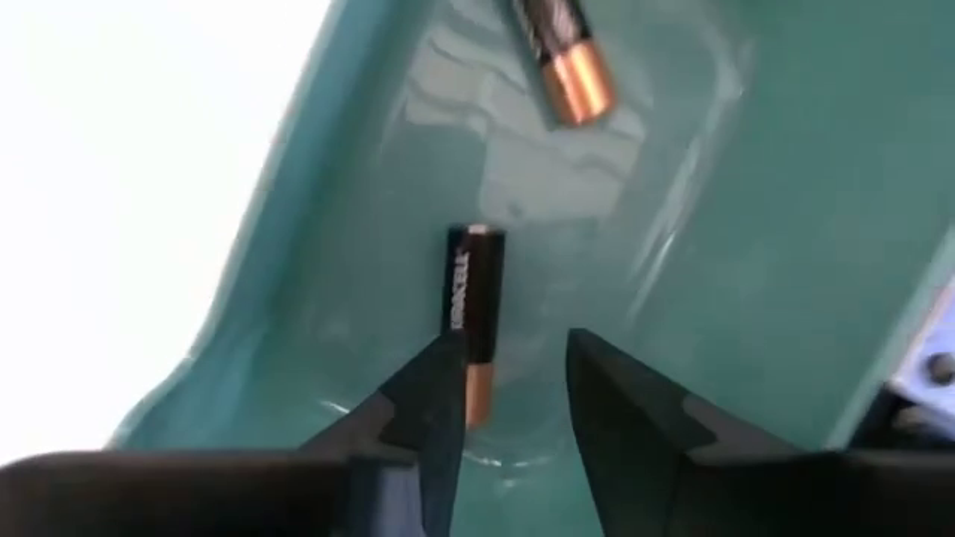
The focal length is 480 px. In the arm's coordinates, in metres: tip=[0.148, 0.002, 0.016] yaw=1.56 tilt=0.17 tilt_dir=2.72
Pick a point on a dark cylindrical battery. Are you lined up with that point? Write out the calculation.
Dark cylindrical battery: pixel (569, 57)
Spot straight below the gripper: (508, 319)
Offset right in the picture ≈ 0.011 m
Offset up in the picture ≈ 0.065 m
Picture right, in the arm's axes = (cos(yaw), sin(yaw)) = (cos(1.56), sin(1.56)) = (0.011, 1.000)
Picture up, in the arm's axes = (-sin(yaw), cos(yaw)) = (-1.000, 0.011)
Move = offset right * picture right + offset up * picture up = 0.011 * (0.011, 1.000) + 0.065 * (-1.000, 0.011) = (-0.065, 0.012) m
Goal = tip + move = (0.148, 0.002) + (-0.065, 0.012) = (0.083, 0.014) m
Length of the move = sqrt((-0.065)^2 + 0.012^2) = 0.066 m
Lined up (within 0.02 m)? 0.066 >= 0.02, so no
